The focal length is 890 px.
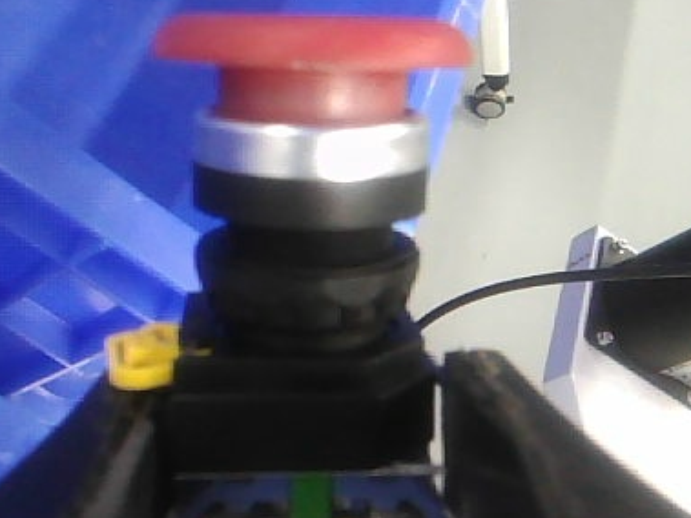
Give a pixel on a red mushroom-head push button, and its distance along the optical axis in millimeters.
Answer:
(312,59), 92 millimeters

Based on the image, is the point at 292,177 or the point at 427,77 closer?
the point at 292,177

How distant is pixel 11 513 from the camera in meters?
0.079

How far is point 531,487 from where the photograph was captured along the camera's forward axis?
8.7 centimetres

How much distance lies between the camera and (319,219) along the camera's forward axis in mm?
103

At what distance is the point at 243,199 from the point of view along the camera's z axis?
103 mm

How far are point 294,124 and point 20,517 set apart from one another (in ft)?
0.157

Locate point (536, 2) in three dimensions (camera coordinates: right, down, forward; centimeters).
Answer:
(39.0, -52.2, 182.2)

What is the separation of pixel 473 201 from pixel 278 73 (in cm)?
146.3

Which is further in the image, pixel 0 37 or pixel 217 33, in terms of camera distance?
pixel 0 37

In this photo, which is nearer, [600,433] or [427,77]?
[427,77]

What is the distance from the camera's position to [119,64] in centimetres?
39.6

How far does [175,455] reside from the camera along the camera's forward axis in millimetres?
109

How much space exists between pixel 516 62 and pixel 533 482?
5.633 ft

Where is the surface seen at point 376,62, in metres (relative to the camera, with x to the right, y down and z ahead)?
(0.003, -0.021, 0.095)

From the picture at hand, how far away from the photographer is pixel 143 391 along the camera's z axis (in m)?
0.108

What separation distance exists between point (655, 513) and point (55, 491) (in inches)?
2.09

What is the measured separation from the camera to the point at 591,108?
180.7 cm
